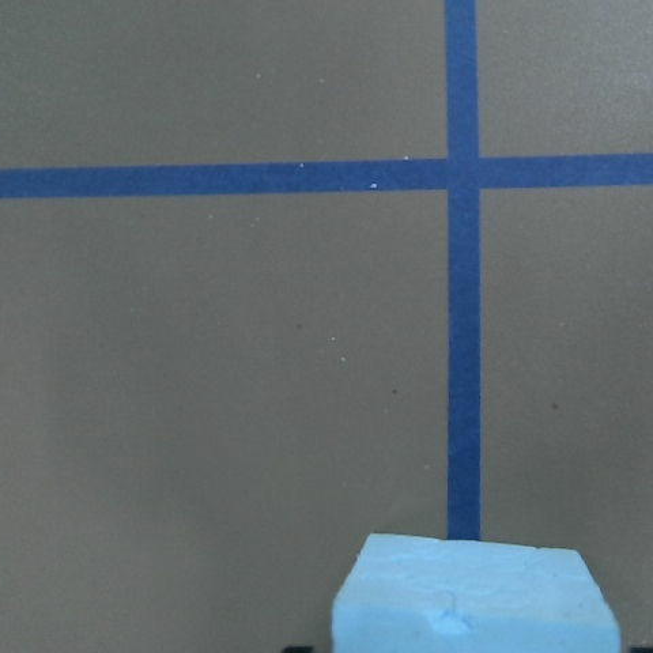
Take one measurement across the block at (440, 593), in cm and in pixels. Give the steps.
Actual size ≈ 6.7 cm
Opposite edges: (338, 593), (600, 593)
Size in the image = 600 - 338 = 262 px
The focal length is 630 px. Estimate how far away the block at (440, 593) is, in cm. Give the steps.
Depth = focal length · actual size / size in the image = 630 · 6.7 / 262 = 16.1 cm
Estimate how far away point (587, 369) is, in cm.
19.7
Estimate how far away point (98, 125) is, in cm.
20.6
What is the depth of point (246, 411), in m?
0.202
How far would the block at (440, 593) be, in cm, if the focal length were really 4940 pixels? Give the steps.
Depth = focal length · actual size / size in the image = 4940 · 6.7 / 262 = 126.3 cm
